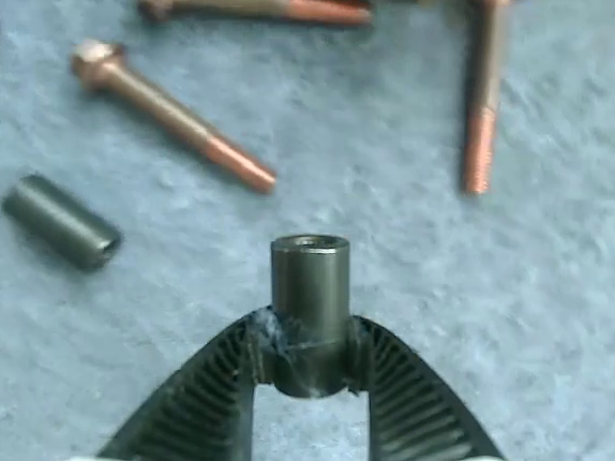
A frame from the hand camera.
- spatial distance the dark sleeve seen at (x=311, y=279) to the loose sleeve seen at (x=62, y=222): 0.106 meters
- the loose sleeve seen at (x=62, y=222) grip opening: 0.016 meters
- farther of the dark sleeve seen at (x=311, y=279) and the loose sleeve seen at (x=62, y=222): the loose sleeve
